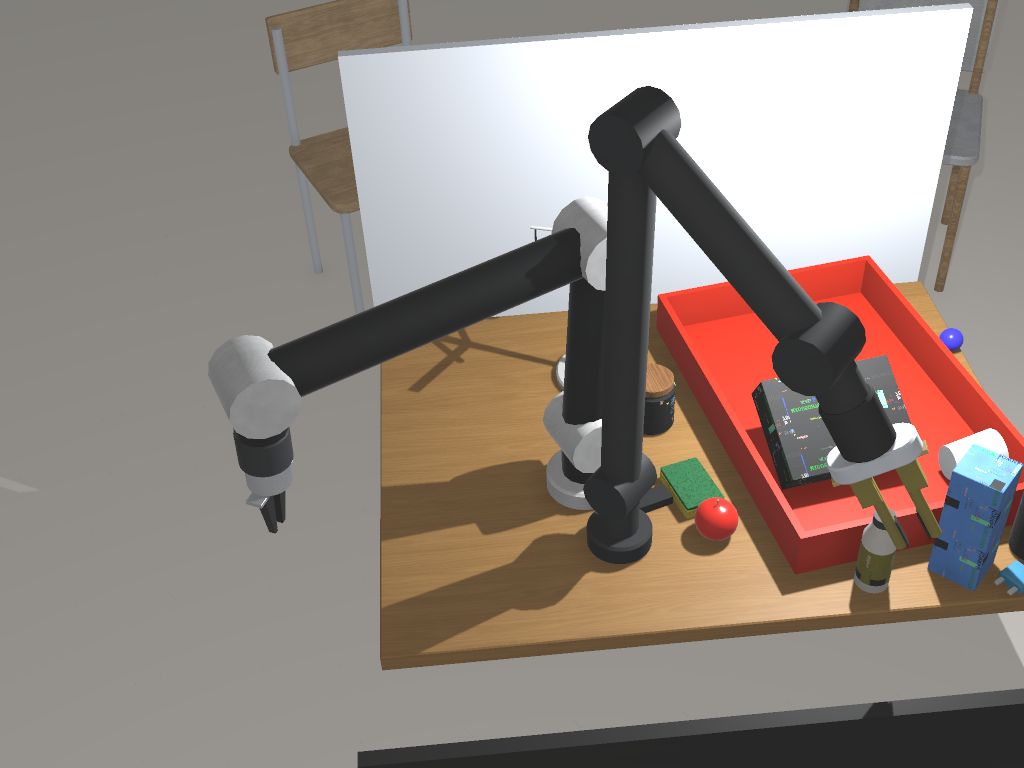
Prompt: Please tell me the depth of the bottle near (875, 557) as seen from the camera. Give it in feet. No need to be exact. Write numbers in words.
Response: six feet

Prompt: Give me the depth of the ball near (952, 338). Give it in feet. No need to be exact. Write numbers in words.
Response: seven feet

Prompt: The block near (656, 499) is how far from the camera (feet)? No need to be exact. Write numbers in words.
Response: six feet

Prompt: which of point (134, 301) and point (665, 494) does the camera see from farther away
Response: point (134, 301)

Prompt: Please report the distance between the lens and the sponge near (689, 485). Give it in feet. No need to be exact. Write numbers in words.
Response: six feet

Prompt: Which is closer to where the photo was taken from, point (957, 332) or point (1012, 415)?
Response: point (957, 332)

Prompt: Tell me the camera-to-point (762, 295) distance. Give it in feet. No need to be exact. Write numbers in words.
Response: four feet

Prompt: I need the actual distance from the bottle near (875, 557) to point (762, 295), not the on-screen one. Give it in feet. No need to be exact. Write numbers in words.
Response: two feet

